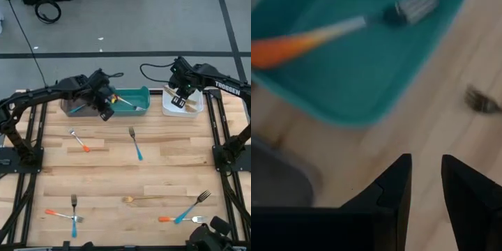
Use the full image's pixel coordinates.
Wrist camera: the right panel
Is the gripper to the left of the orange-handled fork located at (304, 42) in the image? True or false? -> false
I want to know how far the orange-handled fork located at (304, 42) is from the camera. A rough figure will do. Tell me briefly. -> Looks like 20 cm.
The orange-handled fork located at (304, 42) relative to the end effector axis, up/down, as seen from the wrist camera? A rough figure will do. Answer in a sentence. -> I'd say 6 cm up.
